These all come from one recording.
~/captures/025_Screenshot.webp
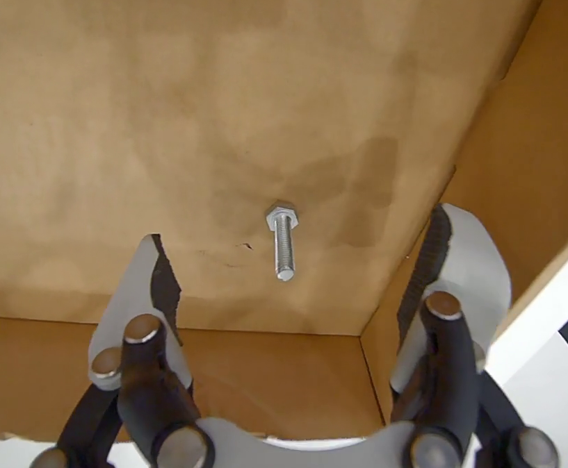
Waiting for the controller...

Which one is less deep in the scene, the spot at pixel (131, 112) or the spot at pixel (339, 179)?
the spot at pixel (131, 112)
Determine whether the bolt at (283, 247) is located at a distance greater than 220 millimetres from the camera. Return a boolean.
false
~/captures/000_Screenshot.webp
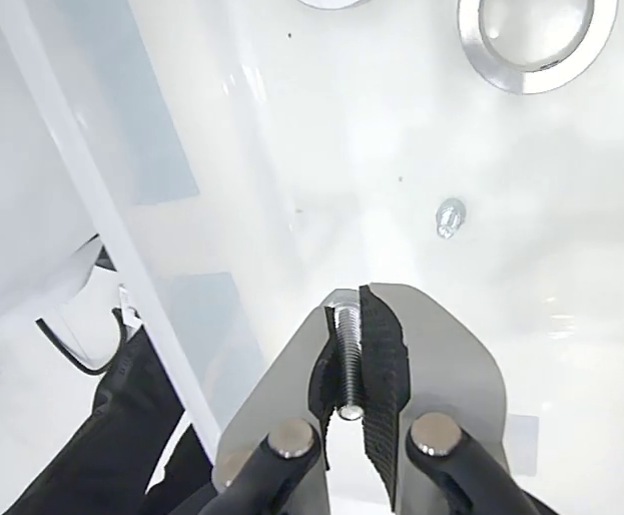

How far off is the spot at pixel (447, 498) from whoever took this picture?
74 millimetres
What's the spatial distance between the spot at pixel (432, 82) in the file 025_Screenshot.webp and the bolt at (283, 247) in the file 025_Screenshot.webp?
87 millimetres
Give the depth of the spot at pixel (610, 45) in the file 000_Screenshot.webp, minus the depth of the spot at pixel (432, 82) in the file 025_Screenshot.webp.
39 millimetres
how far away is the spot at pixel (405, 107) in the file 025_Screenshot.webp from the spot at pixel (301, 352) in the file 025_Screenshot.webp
148 millimetres
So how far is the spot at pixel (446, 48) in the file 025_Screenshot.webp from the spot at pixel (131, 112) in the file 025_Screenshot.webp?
116 millimetres
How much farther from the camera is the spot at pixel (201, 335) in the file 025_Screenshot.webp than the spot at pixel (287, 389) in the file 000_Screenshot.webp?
101 millimetres
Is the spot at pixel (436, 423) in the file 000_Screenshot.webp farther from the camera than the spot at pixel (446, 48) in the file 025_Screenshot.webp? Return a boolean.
false
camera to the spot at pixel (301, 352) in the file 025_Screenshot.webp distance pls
203 millimetres
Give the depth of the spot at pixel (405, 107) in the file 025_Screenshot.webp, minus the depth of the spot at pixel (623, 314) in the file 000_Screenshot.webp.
-73 millimetres
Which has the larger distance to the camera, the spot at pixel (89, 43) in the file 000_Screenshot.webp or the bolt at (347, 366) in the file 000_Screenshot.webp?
the spot at pixel (89, 43) in the file 000_Screenshot.webp
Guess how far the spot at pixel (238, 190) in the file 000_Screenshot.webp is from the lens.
248 millimetres
